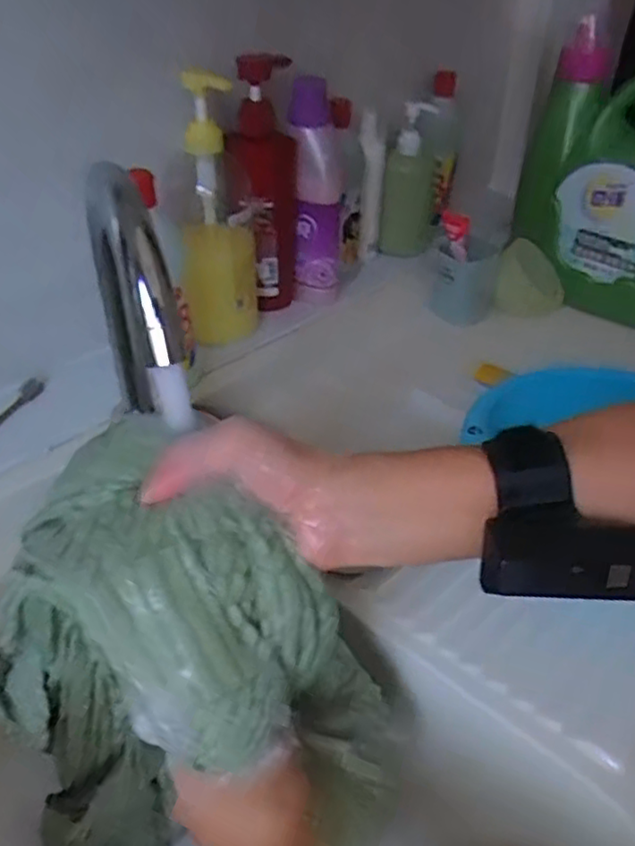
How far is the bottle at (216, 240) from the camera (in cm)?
67.0
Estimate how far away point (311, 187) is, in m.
0.715
